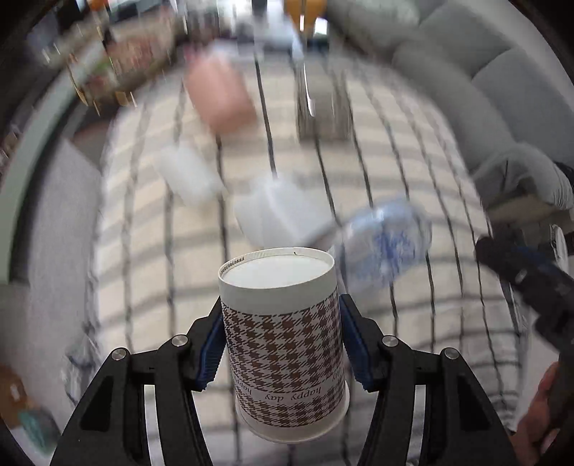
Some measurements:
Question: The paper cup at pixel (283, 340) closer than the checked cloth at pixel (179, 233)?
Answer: Yes

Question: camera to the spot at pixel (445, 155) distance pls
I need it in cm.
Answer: Roughly 27.3 cm

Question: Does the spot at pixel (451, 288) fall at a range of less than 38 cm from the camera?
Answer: Yes

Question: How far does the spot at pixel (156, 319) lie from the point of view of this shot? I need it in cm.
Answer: Roughly 18.5 cm

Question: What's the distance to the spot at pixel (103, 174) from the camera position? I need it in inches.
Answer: Roughly 8.5 in

